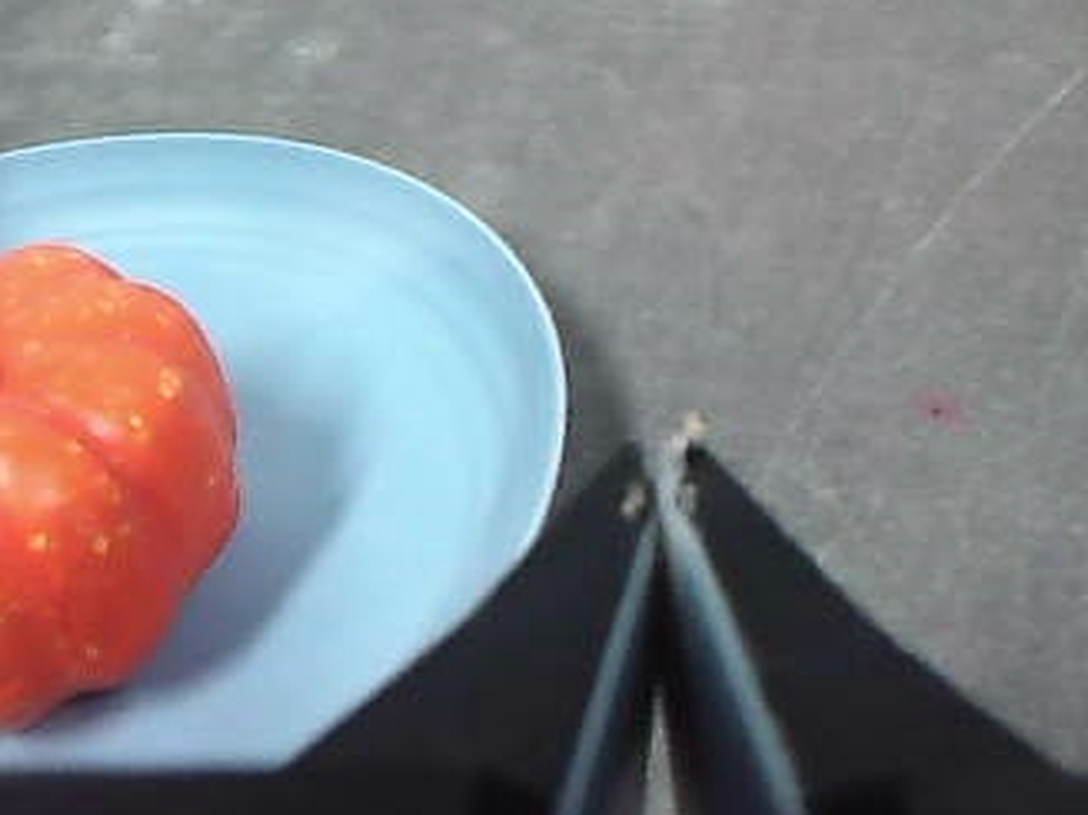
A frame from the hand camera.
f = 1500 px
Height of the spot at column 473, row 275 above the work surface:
1.6 cm
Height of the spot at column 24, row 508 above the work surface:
5.0 cm
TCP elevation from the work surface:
11.3 cm
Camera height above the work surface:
21.3 cm
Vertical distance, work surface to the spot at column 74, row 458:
5.3 cm
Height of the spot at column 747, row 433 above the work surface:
0.0 cm
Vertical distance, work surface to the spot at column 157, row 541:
3.4 cm
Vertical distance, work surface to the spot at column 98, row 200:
1.5 cm
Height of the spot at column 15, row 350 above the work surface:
5.6 cm
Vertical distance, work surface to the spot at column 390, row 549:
0.0 cm
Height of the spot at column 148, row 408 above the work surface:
5.1 cm
